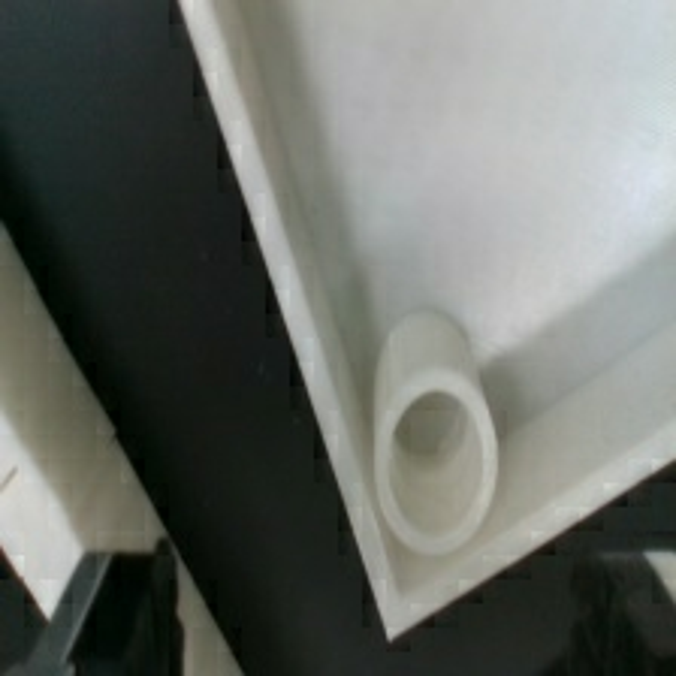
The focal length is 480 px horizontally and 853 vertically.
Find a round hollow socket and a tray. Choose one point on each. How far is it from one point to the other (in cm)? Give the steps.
Round hollow socket: at (439, 460), depth ~ 14.9 cm
Tray: at (454, 182), depth ~ 13.7 cm
Difference in the image plane ~ 4.7 cm
Depth difference = 14.9 - 13.7 = 1.2 cm
Total distance = sqrt(difference in the image plane**2 + depth difference**2) = sqrt(4.7**2 + 1.2**2) = 4.9 cm
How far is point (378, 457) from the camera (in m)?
0.13
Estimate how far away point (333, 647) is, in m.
0.18
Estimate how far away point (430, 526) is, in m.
0.13
